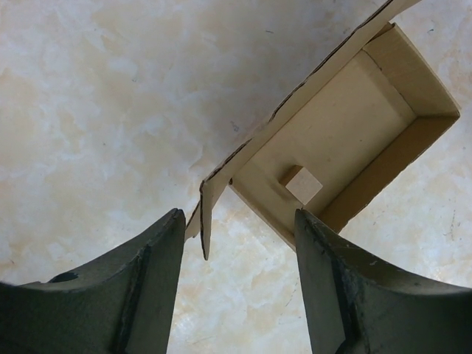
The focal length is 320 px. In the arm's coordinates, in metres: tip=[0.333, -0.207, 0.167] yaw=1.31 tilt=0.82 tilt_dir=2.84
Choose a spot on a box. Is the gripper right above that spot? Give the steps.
Box: at (371, 108)
Spot straight below the gripper: (232, 190)
Gap right in the picture ≈ 0.133 m
Gap up in the picture ≈ 0.077 m
Picture right, in the arm's axes = (cos(yaw), sin(yaw)) = (cos(1.31), sin(1.31)) = (0.258, 0.966)
Picture up, in the arm's axes = (-sin(yaw), cos(yaw)) = (-0.966, 0.258)
Move = gap right · picture right + gap up · picture up = 0.133 · (0.258, 0.966) + 0.077 · (-0.966, 0.258) = (-0.040, 0.148) m
Target = tip + move = (0.333, -0.207) + (-0.040, 0.148) = (0.293, -0.059) m
Length of the move = √((-0.040)² + 0.148²) = 0.153 m
Lined up (within 0.02 m)? 0.153 ≥ 0.02, so no
